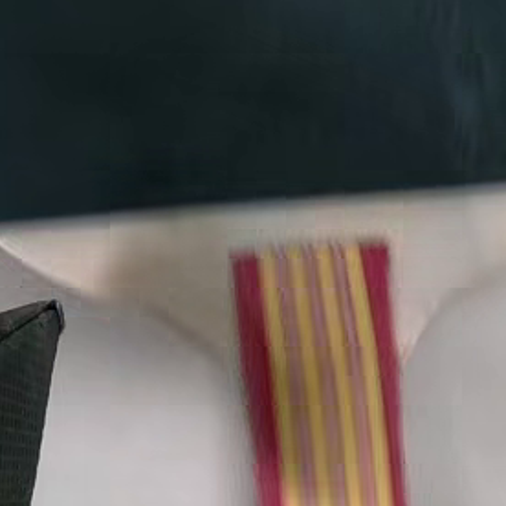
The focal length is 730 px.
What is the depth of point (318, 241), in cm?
14.4
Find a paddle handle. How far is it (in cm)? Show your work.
Position in the image: (327, 461)
Opposite edges: (257, 476), (403, 463)
Apparent size = √((403 - 257)² + (476 - 463)²) = 147 px
Physical size ≈ 2.6 cm
Depth = focal length · physical size / apparent size = 730 · 2.6 / 147 = 12.9 cm
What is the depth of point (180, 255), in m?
0.142
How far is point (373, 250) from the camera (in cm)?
13.1
